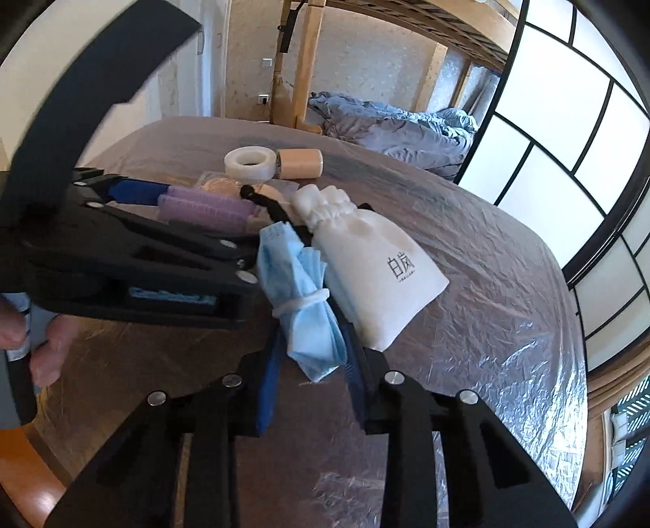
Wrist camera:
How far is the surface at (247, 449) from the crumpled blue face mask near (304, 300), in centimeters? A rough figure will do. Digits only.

8

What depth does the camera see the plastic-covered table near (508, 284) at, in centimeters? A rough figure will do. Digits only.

19

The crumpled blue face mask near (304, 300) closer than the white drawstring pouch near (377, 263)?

yes

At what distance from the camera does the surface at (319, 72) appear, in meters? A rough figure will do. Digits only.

1.84

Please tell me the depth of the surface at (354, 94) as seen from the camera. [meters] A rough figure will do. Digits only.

2.09

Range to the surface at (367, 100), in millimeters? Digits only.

2142

